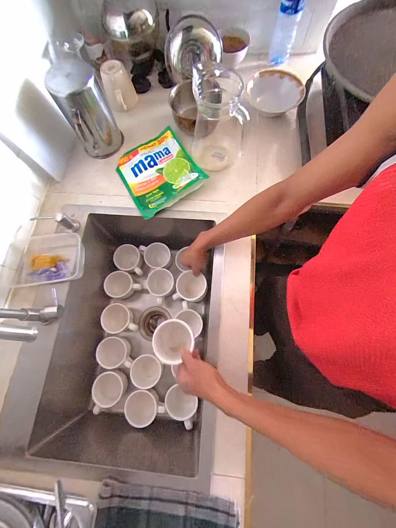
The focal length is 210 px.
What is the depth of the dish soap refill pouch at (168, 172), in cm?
59.8
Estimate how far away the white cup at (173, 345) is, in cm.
47.2
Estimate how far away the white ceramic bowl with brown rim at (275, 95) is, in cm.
65.2
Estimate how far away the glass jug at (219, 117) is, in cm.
54.6
